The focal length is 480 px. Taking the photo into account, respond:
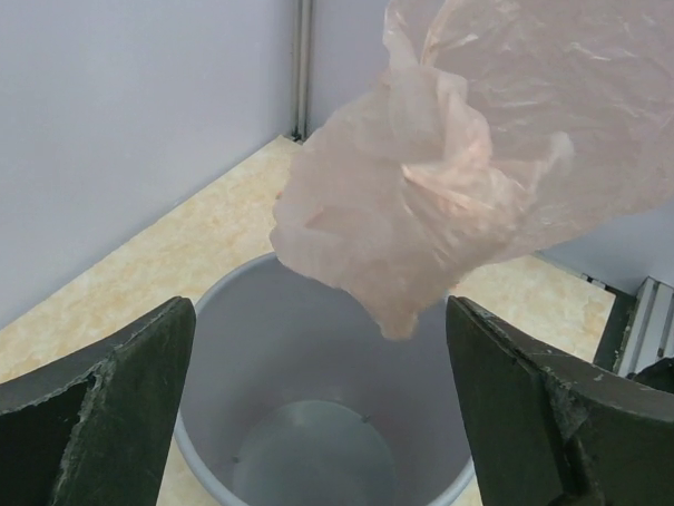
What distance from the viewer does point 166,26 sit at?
671 mm

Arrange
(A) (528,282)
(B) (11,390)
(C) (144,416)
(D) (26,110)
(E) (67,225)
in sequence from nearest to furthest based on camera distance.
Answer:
(B) (11,390) < (C) (144,416) < (D) (26,110) < (E) (67,225) < (A) (528,282)

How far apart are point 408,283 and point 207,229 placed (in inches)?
28.83

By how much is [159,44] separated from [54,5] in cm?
16.2

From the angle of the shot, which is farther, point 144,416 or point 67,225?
point 67,225

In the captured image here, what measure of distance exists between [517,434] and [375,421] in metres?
0.543

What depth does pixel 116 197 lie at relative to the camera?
736 millimetres

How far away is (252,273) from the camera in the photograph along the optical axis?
0.428 metres

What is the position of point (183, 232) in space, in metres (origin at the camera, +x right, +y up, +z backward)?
(-0.265, 0.035, -0.816)

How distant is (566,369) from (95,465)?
88 millimetres

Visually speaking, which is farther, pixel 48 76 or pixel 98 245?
pixel 98 245

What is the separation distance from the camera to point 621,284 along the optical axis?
2.766ft

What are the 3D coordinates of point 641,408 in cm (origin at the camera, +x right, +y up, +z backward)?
(4.3, -2.2, -6.9)

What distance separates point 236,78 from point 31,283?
0.472m

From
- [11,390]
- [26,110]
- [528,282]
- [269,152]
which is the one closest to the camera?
[11,390]

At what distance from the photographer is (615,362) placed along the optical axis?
71.7 centimetres

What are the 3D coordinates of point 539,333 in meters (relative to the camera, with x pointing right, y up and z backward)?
(0.304, -0.121, -0.734)

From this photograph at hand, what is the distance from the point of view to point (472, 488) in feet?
1.885

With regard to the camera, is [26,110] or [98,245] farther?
[98,245]

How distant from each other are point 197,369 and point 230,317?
0.056 meters

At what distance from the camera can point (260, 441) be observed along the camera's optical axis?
0.589 meters

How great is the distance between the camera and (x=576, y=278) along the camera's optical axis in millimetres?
815

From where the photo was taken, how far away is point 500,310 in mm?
759
